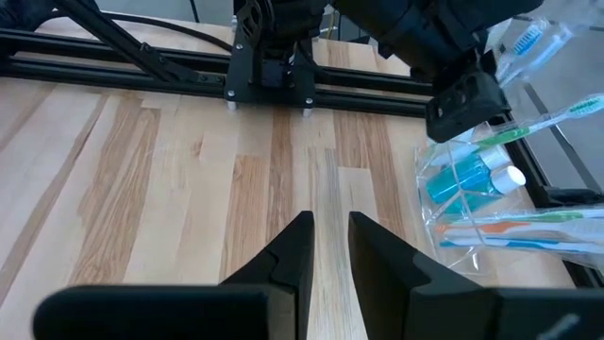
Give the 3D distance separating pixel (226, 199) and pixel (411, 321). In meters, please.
About 0.312m.
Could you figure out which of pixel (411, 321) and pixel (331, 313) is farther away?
Pixel (331, 313).
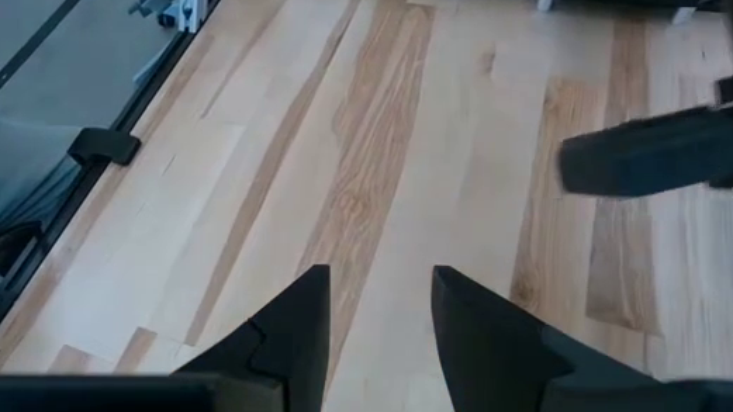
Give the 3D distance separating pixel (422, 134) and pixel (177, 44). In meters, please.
About 0.255m.
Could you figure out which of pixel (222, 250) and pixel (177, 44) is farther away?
Pixel (177, 44).
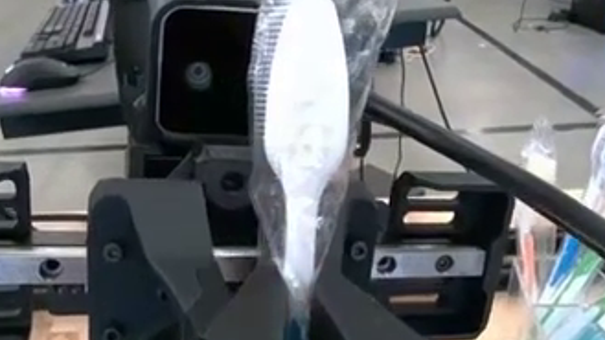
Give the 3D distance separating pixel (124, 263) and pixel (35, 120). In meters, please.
About 0.804m.
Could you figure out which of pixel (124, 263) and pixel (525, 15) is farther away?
Pixel (525, 15).
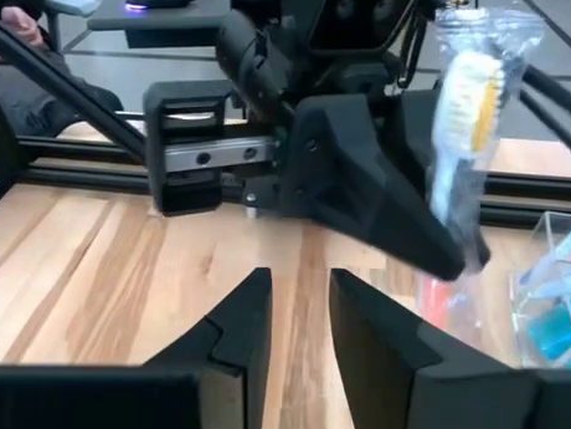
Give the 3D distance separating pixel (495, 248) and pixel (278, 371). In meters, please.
About 0.265m.
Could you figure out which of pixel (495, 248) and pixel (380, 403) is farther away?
Pixel (495, 248).
